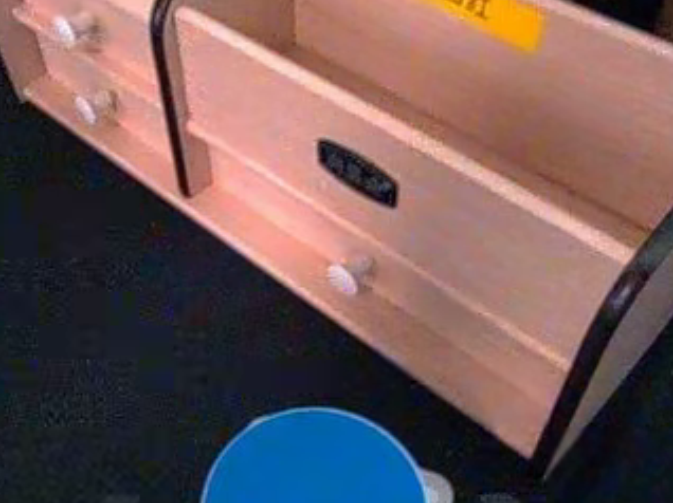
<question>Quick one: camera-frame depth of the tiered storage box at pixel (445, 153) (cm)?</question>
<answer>22.0 centimetres</answer>
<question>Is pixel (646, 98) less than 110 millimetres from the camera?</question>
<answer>nope</answer>
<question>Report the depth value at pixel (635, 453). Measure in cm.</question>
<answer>26.3 centimetres</answer>
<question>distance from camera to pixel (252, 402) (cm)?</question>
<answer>27.5 centimetres</answer>
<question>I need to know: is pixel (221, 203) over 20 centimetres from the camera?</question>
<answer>yep</answer>
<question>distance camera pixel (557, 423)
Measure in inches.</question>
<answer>9.0 inches</answer>
